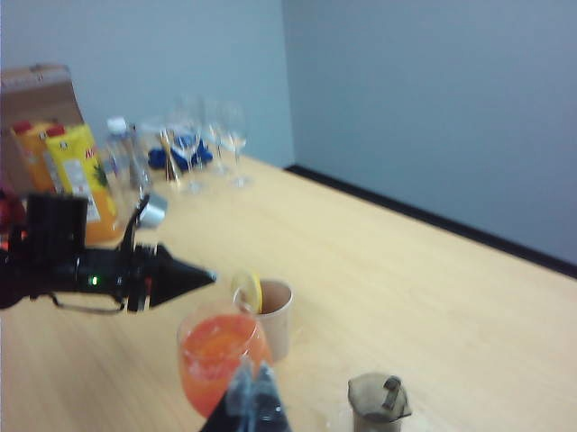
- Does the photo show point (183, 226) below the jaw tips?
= no
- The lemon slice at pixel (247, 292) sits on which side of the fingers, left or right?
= left
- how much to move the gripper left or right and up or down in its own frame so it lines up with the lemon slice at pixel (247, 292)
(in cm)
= 5.8 left, 28.3 down
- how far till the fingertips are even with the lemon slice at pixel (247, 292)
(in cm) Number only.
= 33.9
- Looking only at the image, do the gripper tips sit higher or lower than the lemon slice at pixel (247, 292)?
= lower
